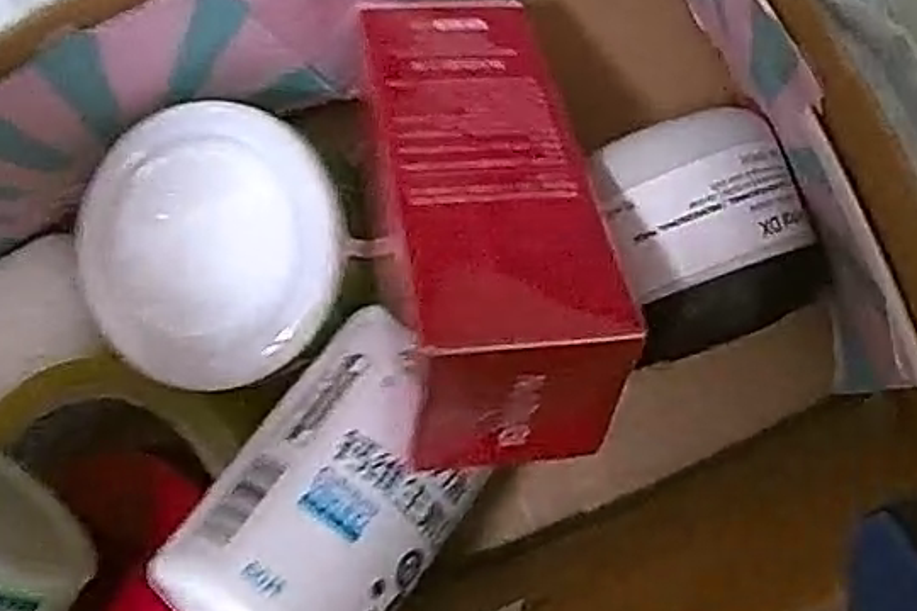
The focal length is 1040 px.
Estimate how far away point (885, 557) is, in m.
0.096
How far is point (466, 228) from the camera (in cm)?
19.5
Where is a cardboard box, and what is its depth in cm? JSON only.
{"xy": [714, 567], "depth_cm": 18.8}
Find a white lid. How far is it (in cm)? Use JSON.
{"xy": [213, 253], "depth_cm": 24.1}
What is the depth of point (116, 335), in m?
0.246
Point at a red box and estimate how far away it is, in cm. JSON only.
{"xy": [496, 253], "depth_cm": 19.1}
